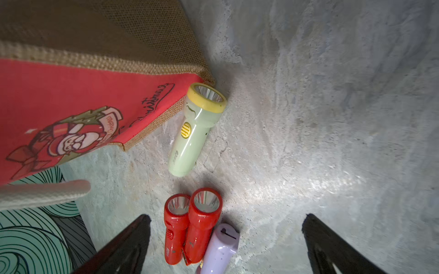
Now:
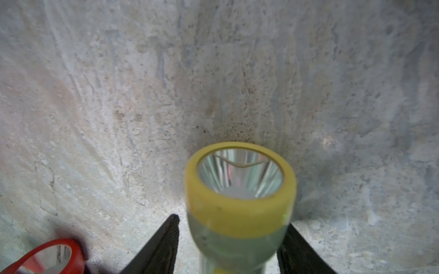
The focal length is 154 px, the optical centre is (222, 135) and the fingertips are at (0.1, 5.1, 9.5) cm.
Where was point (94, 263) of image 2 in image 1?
[222, 211]
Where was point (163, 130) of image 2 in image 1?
[329, 136]
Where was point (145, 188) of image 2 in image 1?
[294, 169]
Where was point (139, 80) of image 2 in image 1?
[326, 104]
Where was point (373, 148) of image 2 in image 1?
out of view
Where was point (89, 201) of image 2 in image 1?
[244, 169]
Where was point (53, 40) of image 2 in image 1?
[274, 74]
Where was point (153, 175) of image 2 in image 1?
[305, 162]
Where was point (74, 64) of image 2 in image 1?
[282, 88]
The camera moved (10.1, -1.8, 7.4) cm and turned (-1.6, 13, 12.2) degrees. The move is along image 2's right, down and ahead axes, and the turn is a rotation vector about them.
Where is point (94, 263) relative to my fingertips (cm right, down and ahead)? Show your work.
Same point in image 1: (222, 211)
Lens distortion: small
With the camera's turn undone = (222, 211) rotated by (1.6, -13, -12.2) degrees = (203, 209)
Shift in x = 203 - 94 = 109 px
Pixels from centre = 203 - 222 = -19 px
Depth = (focal length · move right - pixels from centre · move ahead) / shift = (154 · 10.1 - (-19) · 7.4) / 109 = (1555.4 - (-140.6)) / 109 = 1696 / 109 = 15.6 cm
Right of the camera ≈ -13.0 cm
Down from the camera ≈ 12.1 cm
Offset = (right, down, depth) - fingertips = (-13.0, 12.1, 15.6) - (0.1, 5.1, 9.5) = (-13.1, 7.0, 6.1) cm
Would closing now pinch that exact spot? no
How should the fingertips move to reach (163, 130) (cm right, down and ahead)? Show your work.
Same point in image 1: (329, 136)
Lens distortion: small
With the camera's turn undone = (329, 136) rotated by (1.6, -13, -12.2) degrees = (282, 115)
Shift in x = 282 - 163 = 119 px
Pixels from centre = 282 - 222 = 60 px
Depth = (focal length · move right - pixels from centre · move ahead) / shift = (154 · 10.1 - 60 · 7.4) / 119 = (1555.4 - 444) / 119 = 1111.4 / 119 = 9.3 cm
Right of the camera = (x - centre x) · depth / focal length = (163 - 222) · 9.3 / 154 = -3.6 cm
Down from the camera = (y - centre y) · depth / focal length = (130 - 135) · 9.3 / 154 = -0.3 cm
Offset = (right, down, depth) - fingertips = (-3.6, -0.3, 9.3) - (0.1, 5.1, 9.5) = (-3.7, -5.4, -0.2) cm
Would closing now pinch that exact spot? no
